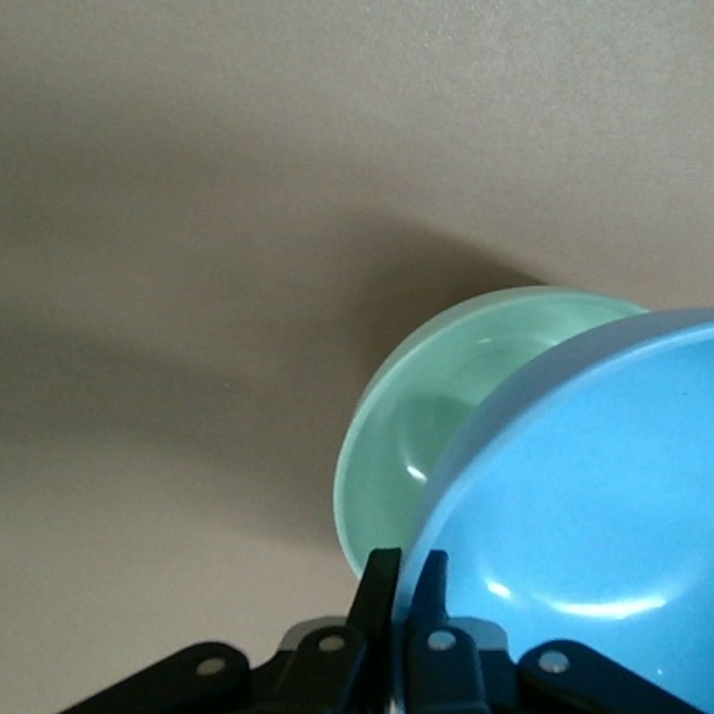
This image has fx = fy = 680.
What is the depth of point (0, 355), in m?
0.23
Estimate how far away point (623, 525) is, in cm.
17.7
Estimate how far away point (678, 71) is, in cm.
23.9
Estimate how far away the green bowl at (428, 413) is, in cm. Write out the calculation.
Physical size ≈ 10.3 cm
Opposite edges: (333, 515), (561, 289)
Size in pixels = √((561 - 333)² + (515 - 289)²) = 321 px
Distance from the camera = focal length × physical size / size in pixels = 680 × 10.3 / 321 = 21.8 cm
